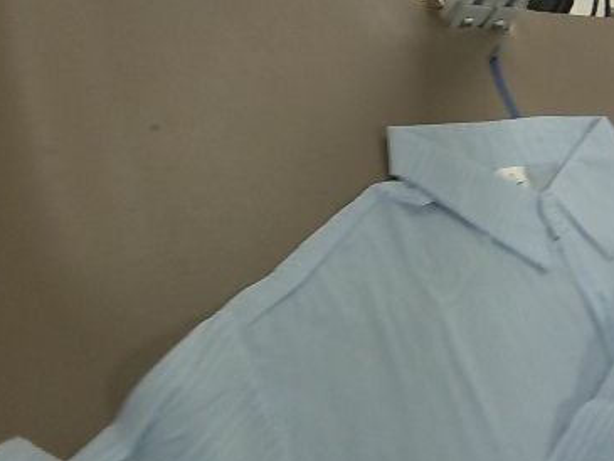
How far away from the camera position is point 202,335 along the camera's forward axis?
376mm

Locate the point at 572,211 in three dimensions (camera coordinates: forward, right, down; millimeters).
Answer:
(545, 187, -14)

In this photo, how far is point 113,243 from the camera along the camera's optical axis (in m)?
0.390

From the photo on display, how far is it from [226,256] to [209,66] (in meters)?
0.133

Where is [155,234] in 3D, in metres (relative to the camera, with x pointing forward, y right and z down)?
(0.402, -0.077, 0.002)

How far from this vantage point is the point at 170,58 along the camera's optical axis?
0.470 meters

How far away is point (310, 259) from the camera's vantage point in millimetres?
432

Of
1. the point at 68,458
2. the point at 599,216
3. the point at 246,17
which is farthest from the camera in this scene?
the point at 599,216

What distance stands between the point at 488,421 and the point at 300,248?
0.455ft

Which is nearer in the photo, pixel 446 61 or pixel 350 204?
pixel 350 204

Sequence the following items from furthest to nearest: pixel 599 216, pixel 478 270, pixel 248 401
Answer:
pixel 599 216, pixel 478 270, pixel 248 401

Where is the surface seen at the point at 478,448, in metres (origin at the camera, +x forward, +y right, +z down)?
(0.410, 0.090, 0.114)

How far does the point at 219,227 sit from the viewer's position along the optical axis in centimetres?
42.0

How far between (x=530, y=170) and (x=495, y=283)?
11.1cm

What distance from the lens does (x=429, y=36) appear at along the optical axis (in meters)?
0.584

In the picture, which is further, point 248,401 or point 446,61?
point 446,61

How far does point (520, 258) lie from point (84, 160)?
10.77 inches

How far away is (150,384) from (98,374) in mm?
24

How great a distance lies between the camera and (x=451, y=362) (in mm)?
434

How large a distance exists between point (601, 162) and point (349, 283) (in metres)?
0.267

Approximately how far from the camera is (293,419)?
0.377 metres

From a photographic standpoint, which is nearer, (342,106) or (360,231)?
(360,231)

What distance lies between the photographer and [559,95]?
2.010 feet
